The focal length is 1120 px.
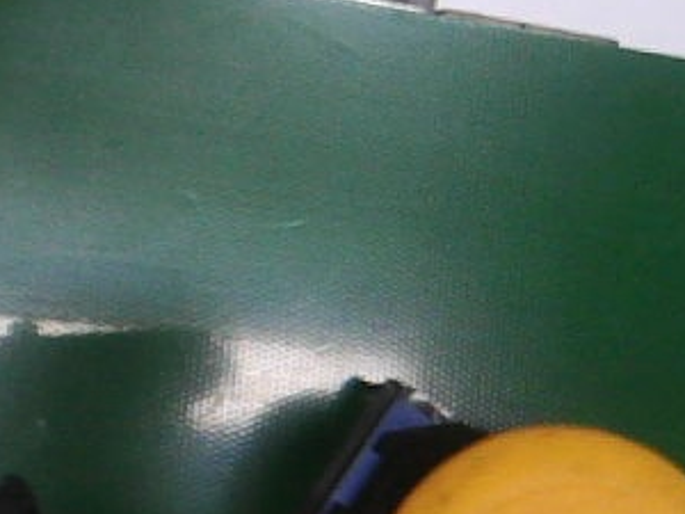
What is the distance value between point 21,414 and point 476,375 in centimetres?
7.1

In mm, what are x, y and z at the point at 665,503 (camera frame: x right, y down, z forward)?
(31, 24, 105)

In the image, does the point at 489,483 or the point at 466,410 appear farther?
the point at 466,410

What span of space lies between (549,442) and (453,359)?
0.235 feet

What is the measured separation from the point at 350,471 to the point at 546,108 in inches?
2.72

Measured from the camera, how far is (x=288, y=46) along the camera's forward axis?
0.594 ft

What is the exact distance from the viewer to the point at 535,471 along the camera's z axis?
0.106 m

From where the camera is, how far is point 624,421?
18.4 cm

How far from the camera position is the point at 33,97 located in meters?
0.174

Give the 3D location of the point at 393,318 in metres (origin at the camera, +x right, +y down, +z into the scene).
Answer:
(0.008, 0.010, 0.180)

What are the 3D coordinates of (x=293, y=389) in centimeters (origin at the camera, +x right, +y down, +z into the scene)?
(-0.8, 2.1, 17.6)

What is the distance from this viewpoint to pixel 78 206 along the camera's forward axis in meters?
0.173

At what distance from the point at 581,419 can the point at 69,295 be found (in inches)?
3.32

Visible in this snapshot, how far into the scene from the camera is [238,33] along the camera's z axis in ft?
0.590

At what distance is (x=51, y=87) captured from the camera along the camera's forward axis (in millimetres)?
174

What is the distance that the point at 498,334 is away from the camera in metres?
0.182

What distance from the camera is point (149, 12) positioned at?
0.178 m

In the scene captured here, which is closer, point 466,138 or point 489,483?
point 489,483

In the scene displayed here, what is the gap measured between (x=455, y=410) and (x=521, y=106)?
0.170 feet

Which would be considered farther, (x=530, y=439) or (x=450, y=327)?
(x=450, y=327)
